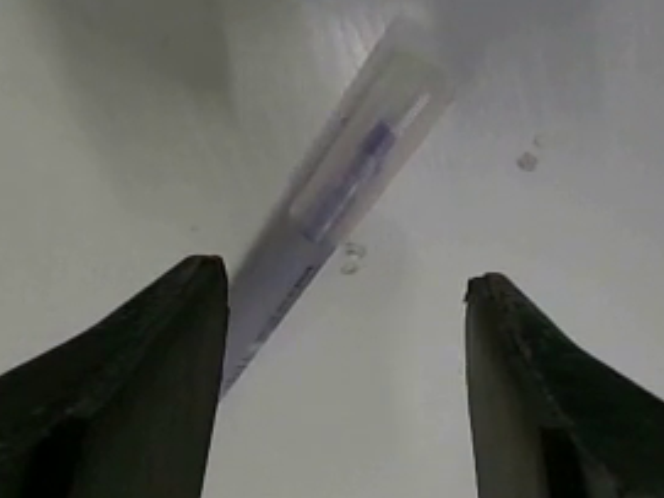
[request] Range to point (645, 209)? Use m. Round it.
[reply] 0.19
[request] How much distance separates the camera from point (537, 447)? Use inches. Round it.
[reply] 3
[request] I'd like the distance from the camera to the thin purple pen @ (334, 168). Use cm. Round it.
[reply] 18
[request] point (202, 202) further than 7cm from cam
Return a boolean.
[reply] True
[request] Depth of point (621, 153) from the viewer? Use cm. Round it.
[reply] 18
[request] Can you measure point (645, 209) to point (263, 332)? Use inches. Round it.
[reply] 3
